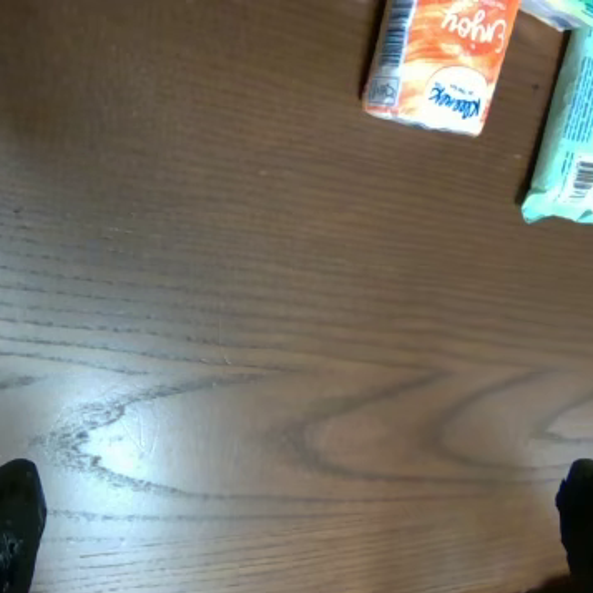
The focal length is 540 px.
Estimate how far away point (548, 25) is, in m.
0.27
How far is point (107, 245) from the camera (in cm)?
22.3
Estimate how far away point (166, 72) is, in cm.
21.0
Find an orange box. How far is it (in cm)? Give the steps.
Pixel: (445, 35)
Endpoints: (380, 40), (498, 72)
Span in the image = √((498 - 380)² + (72 - 40)²) = 122 px
Real span ≈ 5.3 cm
Distance = focal length · real span / span in the image = 540 · 5.3 / 122 = 23.5 cm
